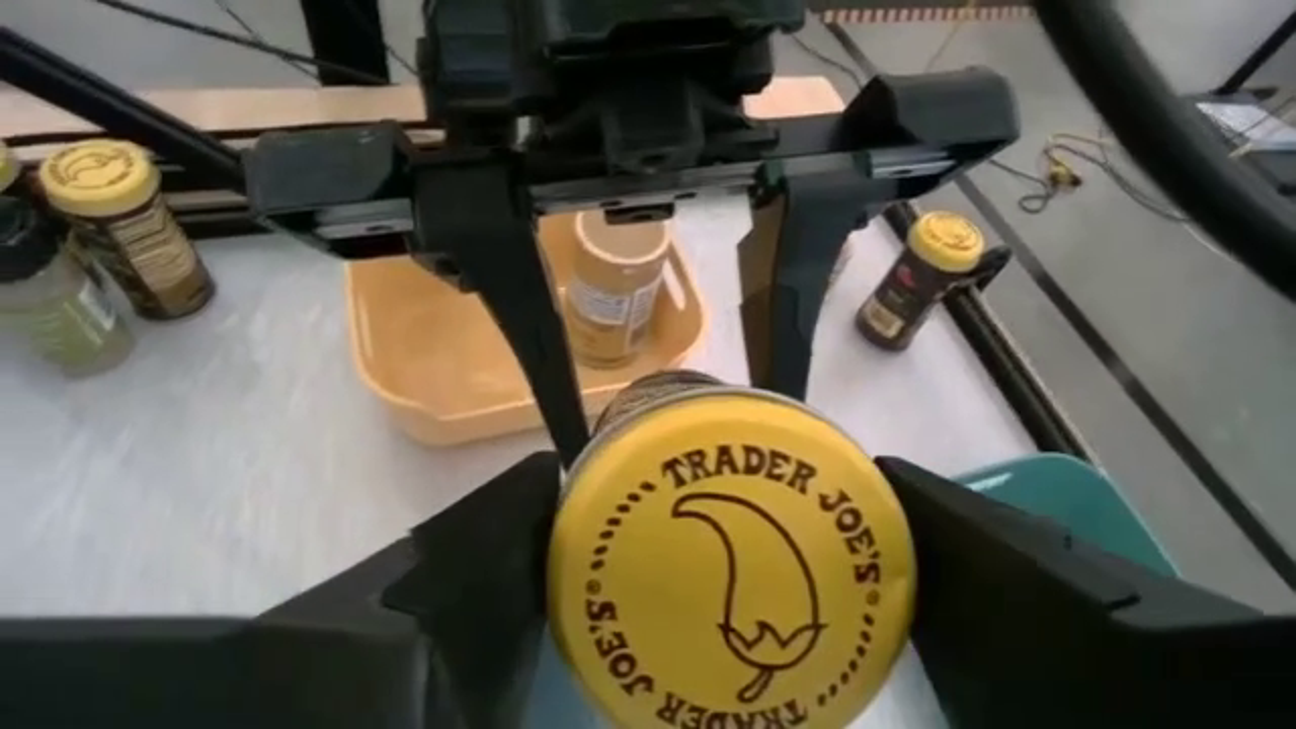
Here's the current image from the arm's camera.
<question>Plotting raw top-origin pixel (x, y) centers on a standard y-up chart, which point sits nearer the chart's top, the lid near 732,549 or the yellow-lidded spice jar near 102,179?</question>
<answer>the lid</answer>
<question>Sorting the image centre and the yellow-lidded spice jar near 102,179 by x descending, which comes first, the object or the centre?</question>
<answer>the centre</answer>
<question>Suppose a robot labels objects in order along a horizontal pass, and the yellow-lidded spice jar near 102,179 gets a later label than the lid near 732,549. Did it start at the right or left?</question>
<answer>right</answer>
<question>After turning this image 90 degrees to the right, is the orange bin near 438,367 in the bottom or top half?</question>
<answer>top</answer>
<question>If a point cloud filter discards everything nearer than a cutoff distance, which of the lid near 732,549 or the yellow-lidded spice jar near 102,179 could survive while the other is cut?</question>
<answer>the yellow-lidded spice jar</answer>
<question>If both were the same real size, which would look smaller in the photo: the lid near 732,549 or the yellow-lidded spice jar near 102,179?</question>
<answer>the yellow-lidded spice jar</answer>
